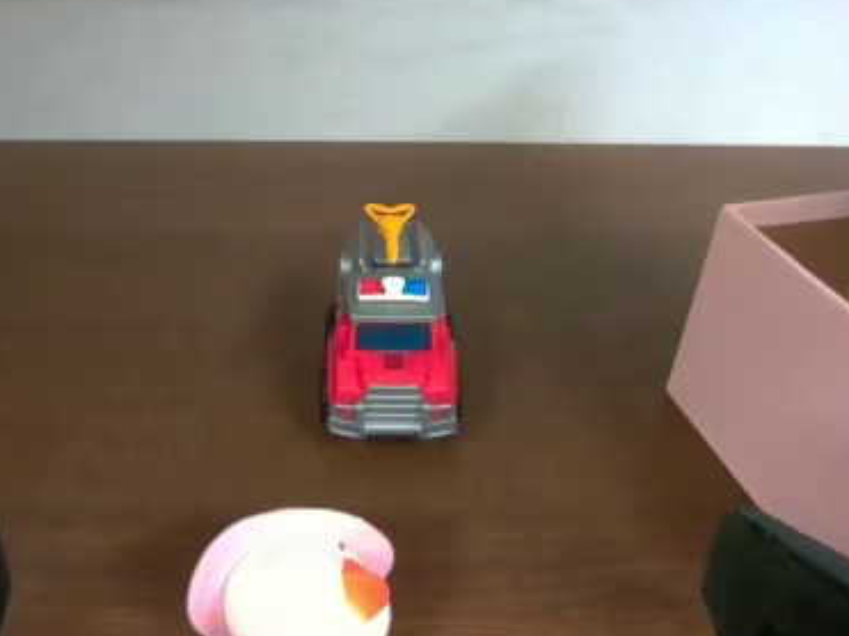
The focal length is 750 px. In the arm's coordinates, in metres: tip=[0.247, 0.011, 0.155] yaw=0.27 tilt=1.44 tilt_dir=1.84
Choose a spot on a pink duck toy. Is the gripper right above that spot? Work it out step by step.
Pink duck toy: at (291, 591)
Where the gripper would land: below the picture
Gap right in the picture ≈ -0.021 m
Gap up in the picture ≈ 0.078 m
Picture right, in the arm's axes = (cos(yaw), sin(yaw)) = (cos(0.27), sin(0.27)) = (0.964, 0.267)
Picture up, in the arm's axes = (-sin(yaw), cos(yaw)) = (-0.267, 0.964)
Move = gap right × picture right + gap up × picture up = -0.021 × (0.964, 0.267) + 0.078 × (-0.267, 0.964) = (-0.041, 0.070) m
Target = tip + move = (0.247, 0.011) + (-0.041, 0.070) = (0.206, 0.081) m
Length of the move = √((-0.041)² + 0.070²) = 0.081 m
Lined up (within 0.02 m)? 0.081 ≥ 0.02, so no
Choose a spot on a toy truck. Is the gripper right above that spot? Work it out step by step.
Toy truck: at (392, 380)
Where the gripper would land: below the picture
Gap right in the picture ≈ 0.014 m
Gap up in the picture ≈ 0.187 m
Picture right, in the arm's axes = (cos(yaw), sin(yaw)) = (cos(0.27), sin(0.27)) = (0.964, 0.267)
Picture up, in the arm's axes = (-sin(yaw), cos(yaw)) = (-0.267, 0.964)
Move = gap right × picture right + gap up × picture up = 0.014 × (0.964, 0.267) + 0.187 × (-0.267, 0.964) = (-0.036, 0.184) m
Target = tip + move = (0.247, 0.011) + (-0.036, 0.184) = (0.211, 0.195) m
Length of the move = √((-0.036)² + 0.184²) = 0.187 m
Lined up (within 0.02 m)? 0.187 ≥ 0.02, so no
